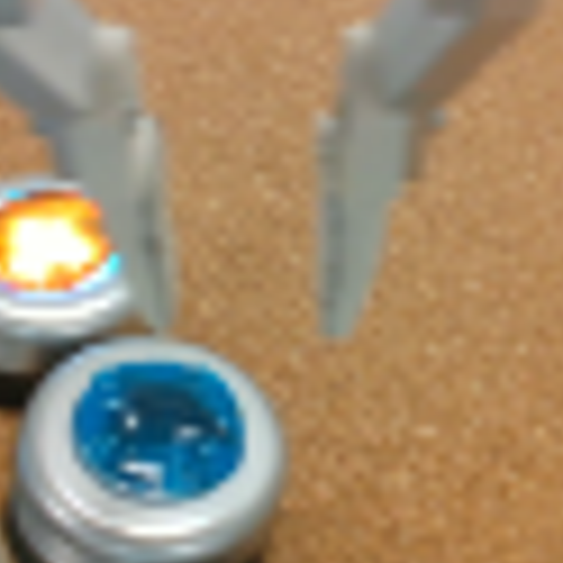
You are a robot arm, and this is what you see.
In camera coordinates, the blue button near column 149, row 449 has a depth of 23.3 cm.
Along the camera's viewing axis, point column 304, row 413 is 30.1 cm out.
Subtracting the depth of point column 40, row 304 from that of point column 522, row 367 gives 6.4 cm.
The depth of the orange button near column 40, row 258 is 27.2 cm.
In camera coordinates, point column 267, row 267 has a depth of 34.4 cm.
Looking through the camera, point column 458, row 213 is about 38.3 cm away.
